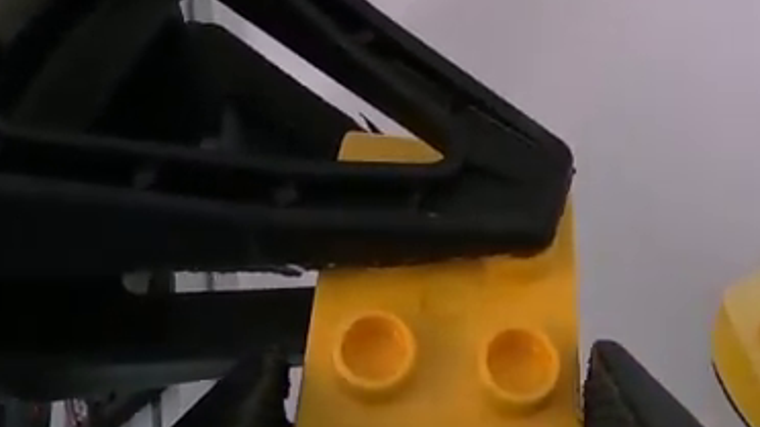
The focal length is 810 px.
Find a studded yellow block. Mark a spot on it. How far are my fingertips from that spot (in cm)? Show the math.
Where the fingertips would meet: at (437, 389), depth: about 9.5 cm
Studded yellow block: at (442, 411), depth: about 8.2 cm
Forward = object depth - fingertip depth = 8.2 - 9.5 = -1.3 cm
Right of the fingertips: about 0.0 cm
Down from the fingertips: about -0.2 cm
Total distance = sqrt(forward^2 + right^2 + down^2) = sqrt((-1.3)^2 + 0.0^2 + (-0.2)^2) = 1.3 cm
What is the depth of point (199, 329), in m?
0.111
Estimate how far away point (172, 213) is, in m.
0.082
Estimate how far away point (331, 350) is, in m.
0.085
